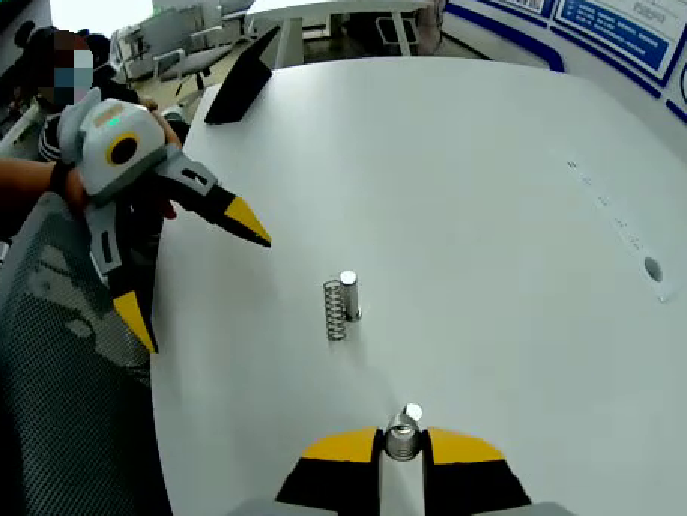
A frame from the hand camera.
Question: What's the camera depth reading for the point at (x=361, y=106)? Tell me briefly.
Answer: Around 19.1 inches.

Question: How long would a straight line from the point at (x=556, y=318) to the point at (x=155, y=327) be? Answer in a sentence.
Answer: It comes to 15.4 inches.

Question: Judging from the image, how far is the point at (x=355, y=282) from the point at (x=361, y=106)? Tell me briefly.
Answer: approx 14.8 inches

